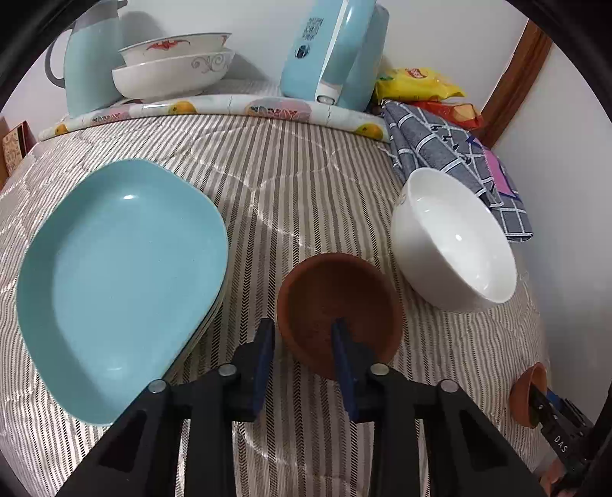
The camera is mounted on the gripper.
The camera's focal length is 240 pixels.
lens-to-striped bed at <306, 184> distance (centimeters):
20.5
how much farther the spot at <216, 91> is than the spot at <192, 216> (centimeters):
16.7
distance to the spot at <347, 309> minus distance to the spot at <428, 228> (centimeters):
-5.1
